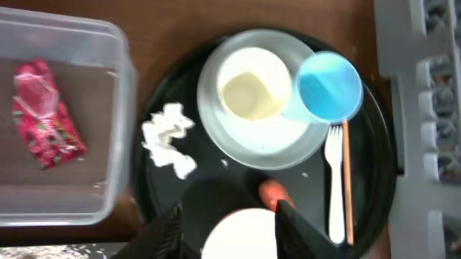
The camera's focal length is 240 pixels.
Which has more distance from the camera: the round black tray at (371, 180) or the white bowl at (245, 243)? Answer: the round black tray
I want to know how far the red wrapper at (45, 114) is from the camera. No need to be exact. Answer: 28 centimetres
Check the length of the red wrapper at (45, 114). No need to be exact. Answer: 13 centimetres
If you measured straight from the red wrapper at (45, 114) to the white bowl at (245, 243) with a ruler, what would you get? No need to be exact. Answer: 29 centimetres
